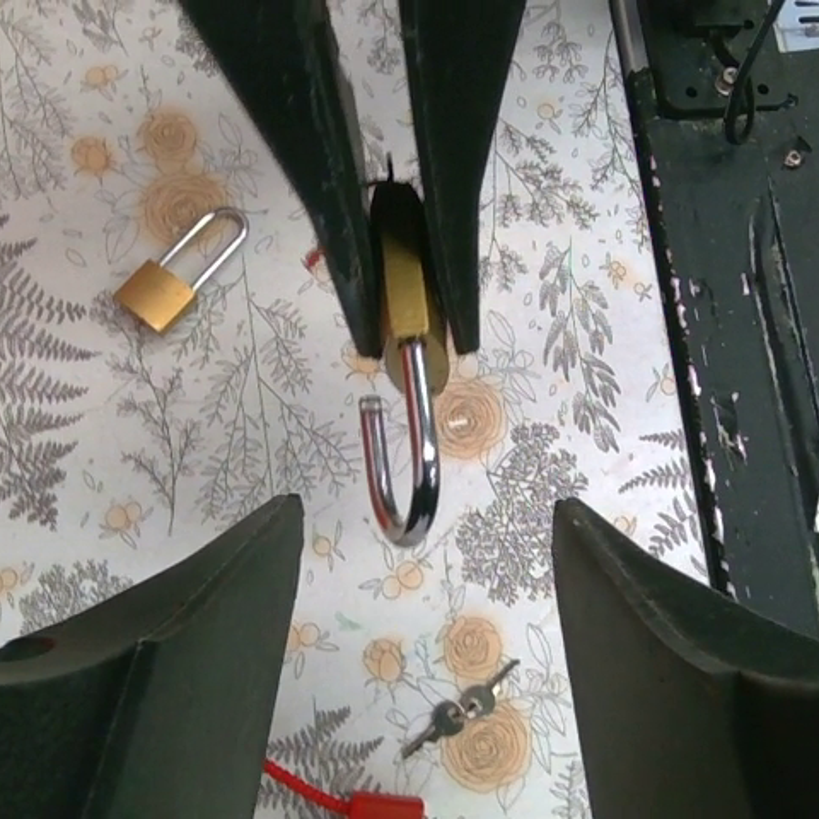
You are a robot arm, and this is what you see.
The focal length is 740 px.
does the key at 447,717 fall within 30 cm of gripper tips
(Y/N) Y
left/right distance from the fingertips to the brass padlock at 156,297 Left by 12.9 cm
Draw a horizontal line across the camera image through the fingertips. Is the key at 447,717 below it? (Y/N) Y
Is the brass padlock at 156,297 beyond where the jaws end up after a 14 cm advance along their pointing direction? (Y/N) Y
